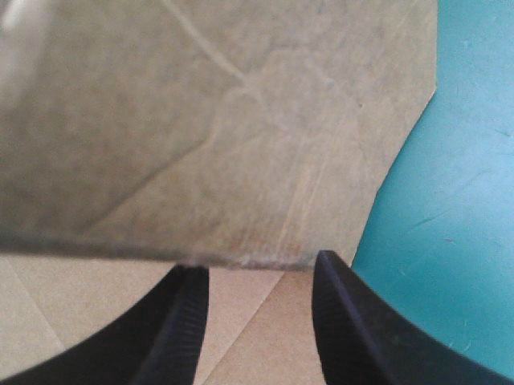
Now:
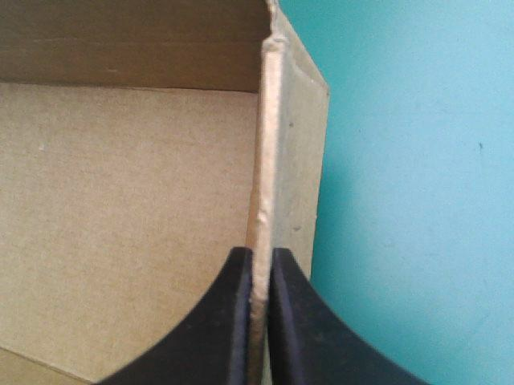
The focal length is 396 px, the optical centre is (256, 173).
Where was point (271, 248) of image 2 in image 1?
moved
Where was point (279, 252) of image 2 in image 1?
on the gripper
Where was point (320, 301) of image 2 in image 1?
on the gripper
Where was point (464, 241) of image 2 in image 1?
out of view
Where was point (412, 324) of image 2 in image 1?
out of view
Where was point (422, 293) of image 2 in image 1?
out of view
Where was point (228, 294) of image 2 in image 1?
on the gripper
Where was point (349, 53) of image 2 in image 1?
out of view
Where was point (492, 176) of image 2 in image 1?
out of view
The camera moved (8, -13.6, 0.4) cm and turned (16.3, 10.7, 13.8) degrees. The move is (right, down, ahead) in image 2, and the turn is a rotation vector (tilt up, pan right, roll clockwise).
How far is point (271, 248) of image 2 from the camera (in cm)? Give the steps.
In image 1: it moved, so can't triangulate
Estimated depth ~ 10.5 cm
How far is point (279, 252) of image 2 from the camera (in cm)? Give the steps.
In image 1: it moves with the camera, so can't triangulate
Estimated depth ~ 11.4 cm
